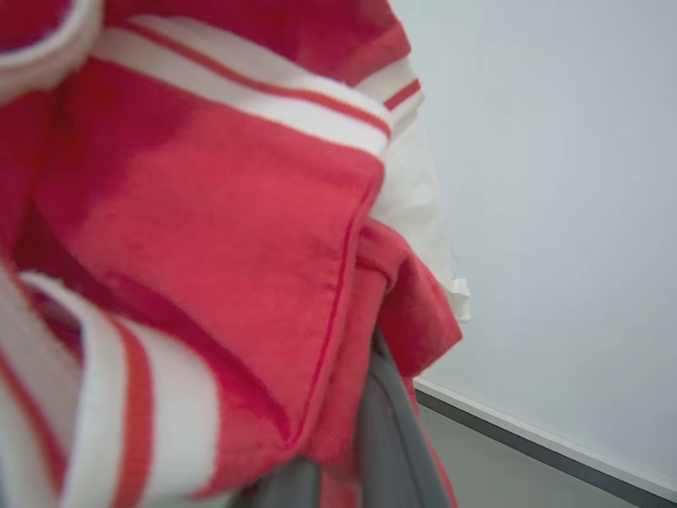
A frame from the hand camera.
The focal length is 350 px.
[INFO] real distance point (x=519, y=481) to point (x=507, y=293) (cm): 33.1
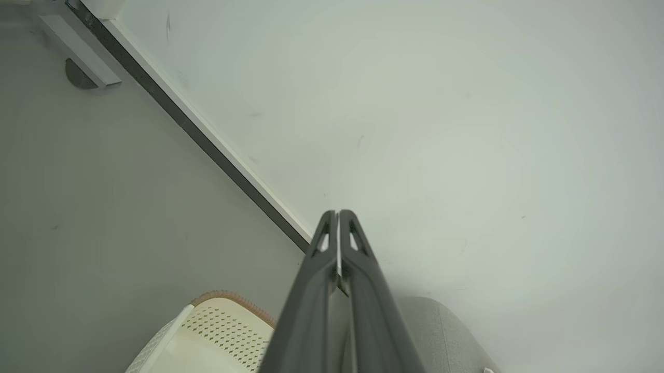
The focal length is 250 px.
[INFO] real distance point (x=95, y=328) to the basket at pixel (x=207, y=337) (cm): 17.1
